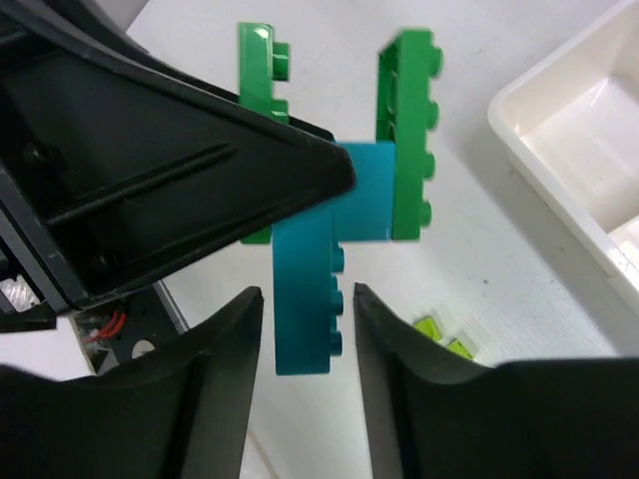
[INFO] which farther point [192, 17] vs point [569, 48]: Point [192, 17].
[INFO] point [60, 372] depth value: 0.418 meters.
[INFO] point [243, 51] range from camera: 0.109 meters.
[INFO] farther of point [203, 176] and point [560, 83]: Point [560, 83].
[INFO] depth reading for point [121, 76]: 0.095 meters.
